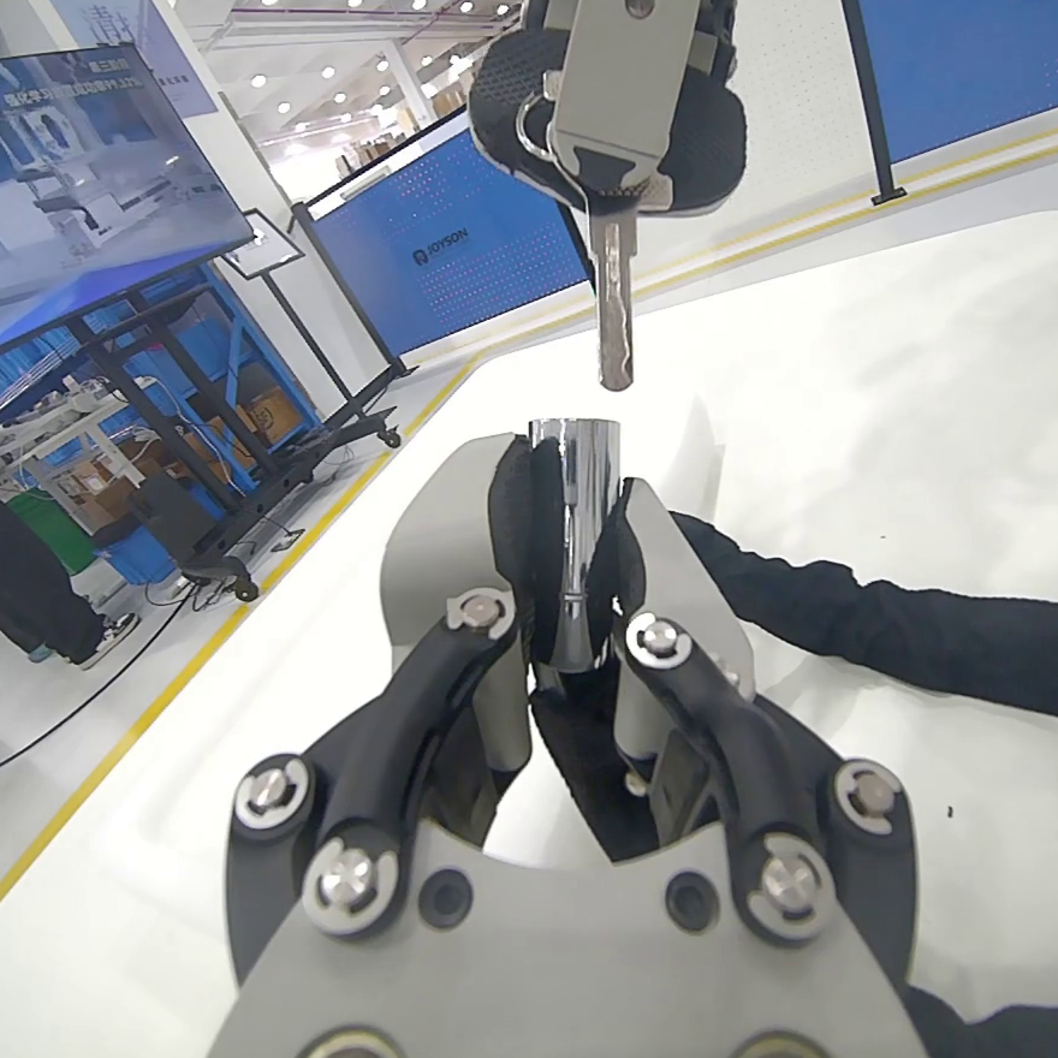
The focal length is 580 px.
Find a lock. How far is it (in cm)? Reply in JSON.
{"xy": [593, 488], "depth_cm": 11.2}
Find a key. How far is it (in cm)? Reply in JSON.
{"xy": [613, 293], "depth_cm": 11.4}
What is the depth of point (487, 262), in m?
3.21
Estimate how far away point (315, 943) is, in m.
0.06
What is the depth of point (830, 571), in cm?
22.0
